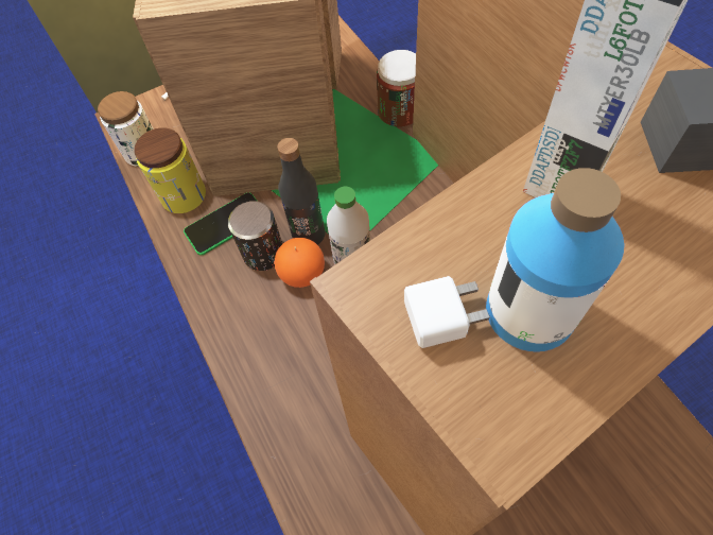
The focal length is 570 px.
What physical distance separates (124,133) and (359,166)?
43.4cm

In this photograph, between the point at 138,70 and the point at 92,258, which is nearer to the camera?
the point at 138,70

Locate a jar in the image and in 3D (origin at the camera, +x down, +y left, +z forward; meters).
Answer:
(124,122), at (-0.261, 0.417, 1.018)

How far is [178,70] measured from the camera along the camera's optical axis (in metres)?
0.81

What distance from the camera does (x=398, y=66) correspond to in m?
1.04

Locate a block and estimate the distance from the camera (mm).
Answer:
(702, 119), 409 mm

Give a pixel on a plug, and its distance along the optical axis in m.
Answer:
[440,311], 0.379 m

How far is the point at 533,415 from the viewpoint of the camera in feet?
1.20

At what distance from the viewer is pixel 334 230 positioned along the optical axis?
84.6 centimetres

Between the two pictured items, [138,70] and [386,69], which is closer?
[386,69]

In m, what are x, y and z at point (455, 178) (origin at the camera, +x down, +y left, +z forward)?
(-0.160, -0.178, 1.037)

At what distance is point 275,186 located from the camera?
1061 mm

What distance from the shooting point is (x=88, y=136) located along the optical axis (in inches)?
85.92

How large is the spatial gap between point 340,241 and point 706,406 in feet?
4.13

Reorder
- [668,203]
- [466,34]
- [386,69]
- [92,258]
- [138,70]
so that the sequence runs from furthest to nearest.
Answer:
1. [92,258]
2. [138,70]
3. [386,69]
4. [466,34]
5. [668,203]

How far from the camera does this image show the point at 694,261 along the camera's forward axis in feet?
1.36

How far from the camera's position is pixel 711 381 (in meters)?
1.59

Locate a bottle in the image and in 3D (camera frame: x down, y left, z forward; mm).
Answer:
[347, 224], at (-63, 14, 832)

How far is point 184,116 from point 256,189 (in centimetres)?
21.3

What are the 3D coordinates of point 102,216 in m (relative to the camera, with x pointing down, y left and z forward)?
(-0.182, 0.895, 1.989)

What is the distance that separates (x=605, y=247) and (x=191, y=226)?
85.1 cm
